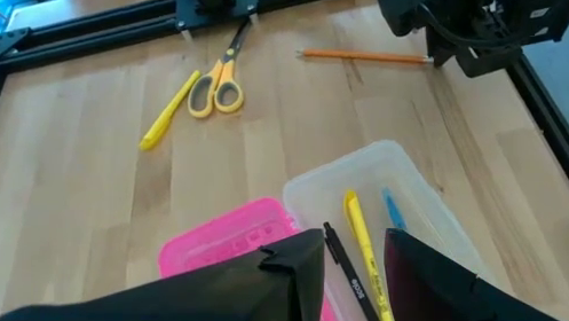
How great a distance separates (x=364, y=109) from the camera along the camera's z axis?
0.453 m

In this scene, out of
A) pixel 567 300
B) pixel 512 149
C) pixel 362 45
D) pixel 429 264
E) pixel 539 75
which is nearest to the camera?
pixel 429 264

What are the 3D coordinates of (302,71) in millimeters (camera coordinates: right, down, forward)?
(26, -119, 507)

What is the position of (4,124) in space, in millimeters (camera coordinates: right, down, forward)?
(-412, -52, 574)

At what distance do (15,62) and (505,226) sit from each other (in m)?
0.735

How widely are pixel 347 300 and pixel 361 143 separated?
7.14 inches

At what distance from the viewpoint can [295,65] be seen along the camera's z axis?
1.691ft

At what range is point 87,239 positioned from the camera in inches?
17.11

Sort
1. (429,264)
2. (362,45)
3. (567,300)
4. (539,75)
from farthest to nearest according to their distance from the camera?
(362,45) → (539,75) → (567,300) → (429,264)

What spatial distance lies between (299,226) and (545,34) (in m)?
0.630

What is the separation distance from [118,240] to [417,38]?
0.453 metres

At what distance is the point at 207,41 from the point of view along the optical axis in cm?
58.0

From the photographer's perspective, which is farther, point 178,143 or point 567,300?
point 178,143

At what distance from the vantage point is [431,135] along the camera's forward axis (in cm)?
41.4

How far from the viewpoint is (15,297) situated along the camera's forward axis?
0.414 m

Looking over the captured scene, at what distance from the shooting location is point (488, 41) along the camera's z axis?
14.30 inches

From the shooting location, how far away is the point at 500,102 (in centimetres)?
41.9

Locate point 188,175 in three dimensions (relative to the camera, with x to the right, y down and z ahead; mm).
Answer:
(-115, 19, 453)

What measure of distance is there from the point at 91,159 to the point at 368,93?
0.369 m

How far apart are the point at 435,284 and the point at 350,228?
0.299 metres

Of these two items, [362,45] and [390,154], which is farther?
[362,45]

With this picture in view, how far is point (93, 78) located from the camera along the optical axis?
58.9cm

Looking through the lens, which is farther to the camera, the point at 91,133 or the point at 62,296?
the point at 91,133
